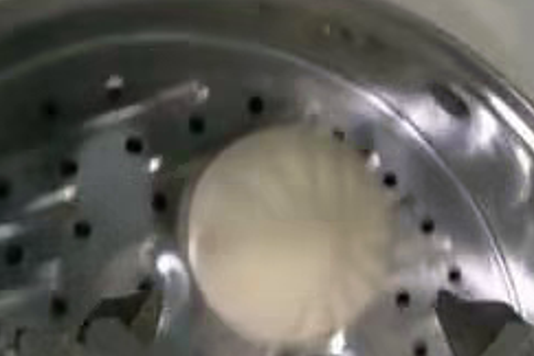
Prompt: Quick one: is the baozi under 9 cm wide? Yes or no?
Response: yes

